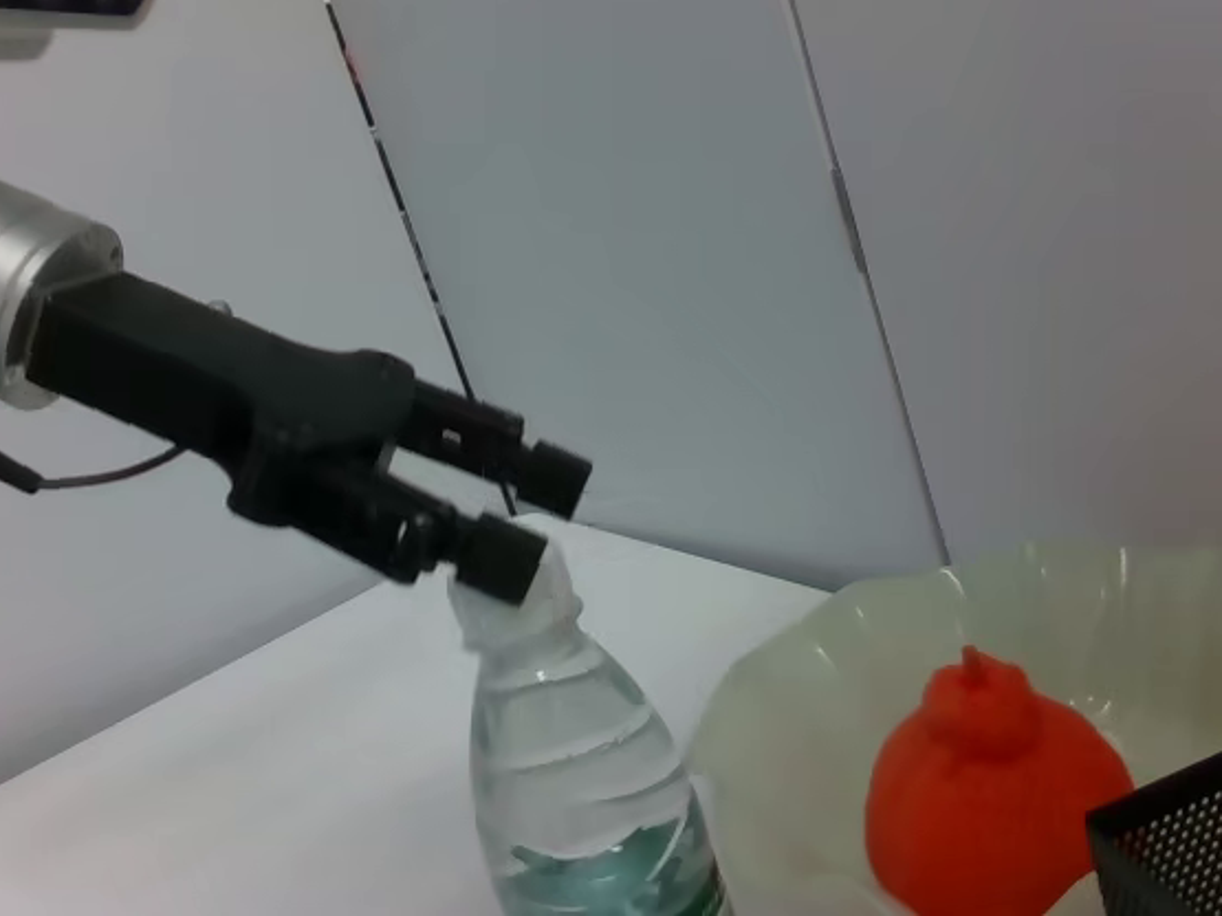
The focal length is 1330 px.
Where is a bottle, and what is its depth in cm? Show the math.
Pixel: (571, 784)
Edges: (470, 776), (663, 721)
Apparent span = √((663 - 470)² + (776 - 721)²) = 201 px
True span ≈ 5.3 cm
Distance from the camera = focal length × true span / apparent span = 1330 × 5.3 / 201 = 35.1 cm
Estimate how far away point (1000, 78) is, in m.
0.481
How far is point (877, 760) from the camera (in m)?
0.453
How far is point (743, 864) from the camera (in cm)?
41.7
